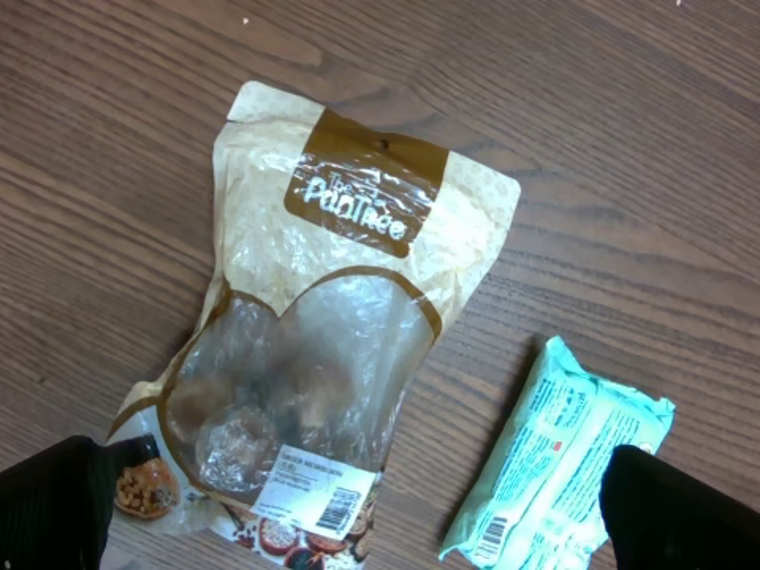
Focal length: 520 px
> What is the fingertip distance to the white barcode label at (314, 491)?
a: 4.0 cm
b: 15.4 cm
c: 7.8 cm
b
> how about the teal packet at (529, 524), up or down from the gripper's centerline in the gripper cam?
a: down
b: up
a
> lateral offset of the teal packet at (529, 524) from the gripper fingers?
a: left: 9.1 cm
b: right: 9.1 cm
b
> Along the gripper's pointing direction, would the teal packet at (529, 524) lie beyond a 20 cm advance?
a: Yes
b: No
b
